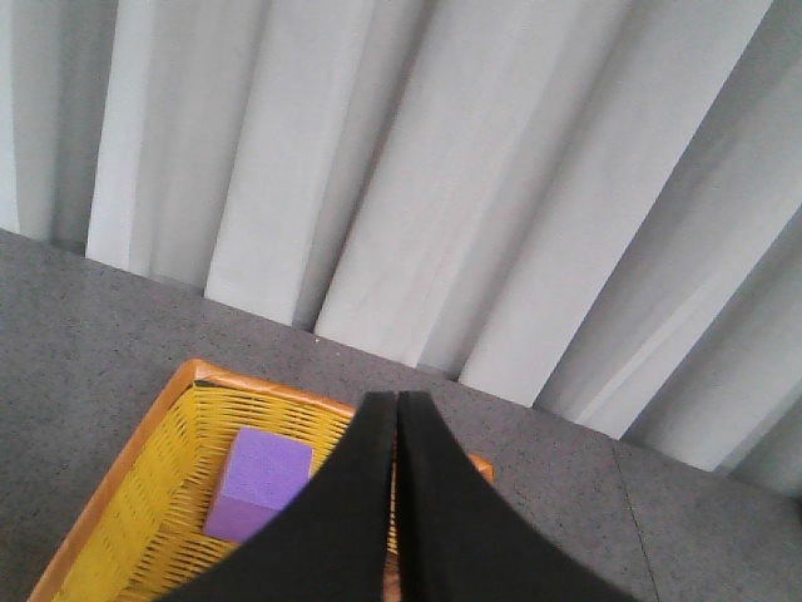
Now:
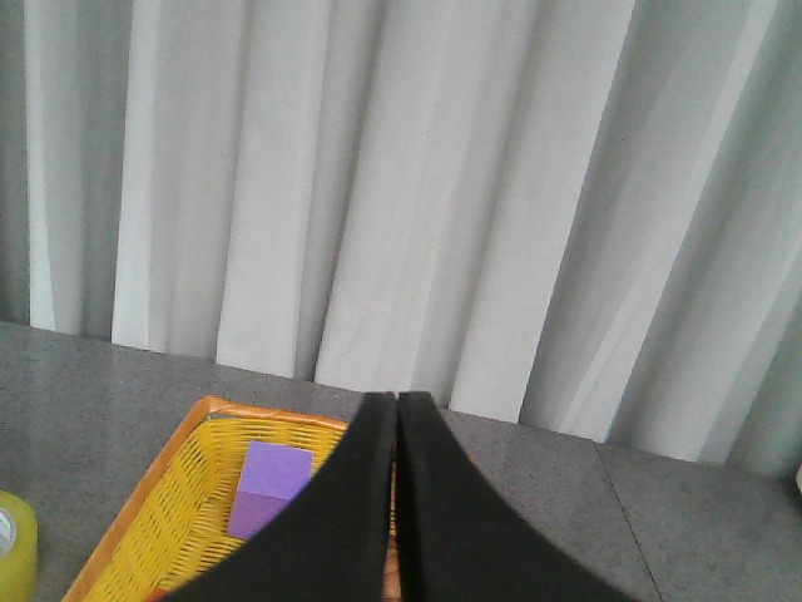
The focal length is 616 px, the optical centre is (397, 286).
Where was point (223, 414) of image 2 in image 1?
[211, 382]
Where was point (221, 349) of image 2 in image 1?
[212, 281]
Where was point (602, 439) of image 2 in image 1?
[618, 436]
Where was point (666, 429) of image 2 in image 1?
[690, 435]
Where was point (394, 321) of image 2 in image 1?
[416, 283]
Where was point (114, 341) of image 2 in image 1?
[88, 256]
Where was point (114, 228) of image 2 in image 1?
[97, 123]
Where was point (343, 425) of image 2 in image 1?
[347, 411]
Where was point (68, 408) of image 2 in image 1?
[26, 340]
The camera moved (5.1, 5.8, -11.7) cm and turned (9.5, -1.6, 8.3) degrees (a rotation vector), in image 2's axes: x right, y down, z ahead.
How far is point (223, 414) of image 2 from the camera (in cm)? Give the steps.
Match in image 1: (211, 382)
Lens distortion: small
With the camera's turn undone = (211, 382) rotated by (-9.5, 1.6, -8.3) degrees = (246, 515)
Disparity in y = 515 - 414 = 101 px
Pixels from centre = 515 - 286 = 229 px
Depth = (focal length * move down - pixels from centre * move ahead) / disparity = (616 * 5.8 - 229 * (-11.7)) / 101 = (3572.8 - (-2679.3)) / 101 = 6252.1 / 101 = 61.9 cm
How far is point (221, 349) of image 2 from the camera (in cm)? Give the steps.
Match in image 1: (212, 281)
Lens distortion: small
With the camera's turn undone = (212, 281) rotated by (-9.5, 1.6, -8.3) degrees = (236, 409)
Disparity in y = 409 - 349 = 60 px
Pixels from centre = 409 - 286 = 123 px
Depth = (focal length * move down - pixels from centre * move ahead) / disparity = (616 * 5.8 - 123 * (-11.7)) / 60 = (3572.8 - (-1439.1)) / 60 = 5011.9 / 60 = 83.5 cm
